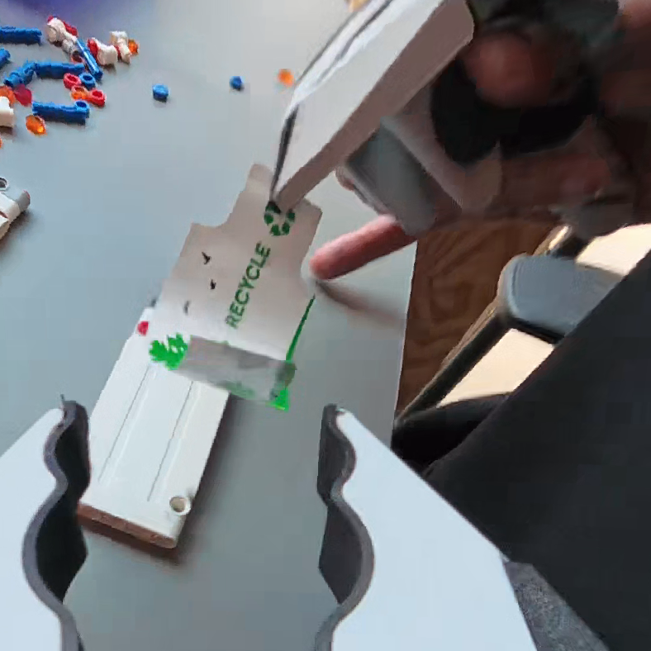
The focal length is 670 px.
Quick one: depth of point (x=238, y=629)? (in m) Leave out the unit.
0.180
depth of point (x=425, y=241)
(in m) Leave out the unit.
0.913
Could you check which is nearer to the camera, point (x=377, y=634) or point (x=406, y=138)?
point (x=377, y=634)
